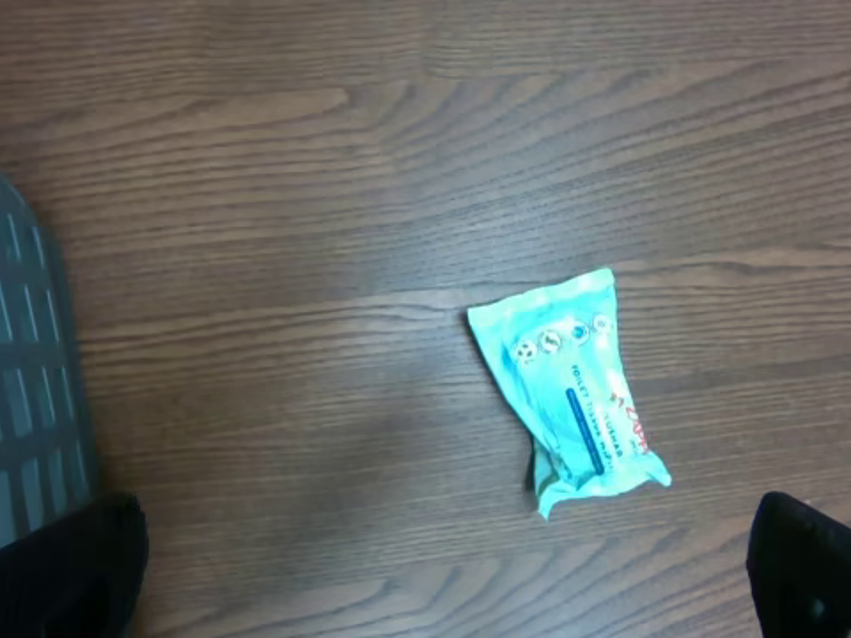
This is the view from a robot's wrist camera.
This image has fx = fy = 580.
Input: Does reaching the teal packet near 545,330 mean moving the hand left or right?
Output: right
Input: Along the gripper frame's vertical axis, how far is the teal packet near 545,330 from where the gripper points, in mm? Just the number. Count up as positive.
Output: -77
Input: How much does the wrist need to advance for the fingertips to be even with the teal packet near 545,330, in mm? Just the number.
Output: 220
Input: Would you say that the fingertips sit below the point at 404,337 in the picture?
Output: yes
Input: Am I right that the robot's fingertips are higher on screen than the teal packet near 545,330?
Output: no
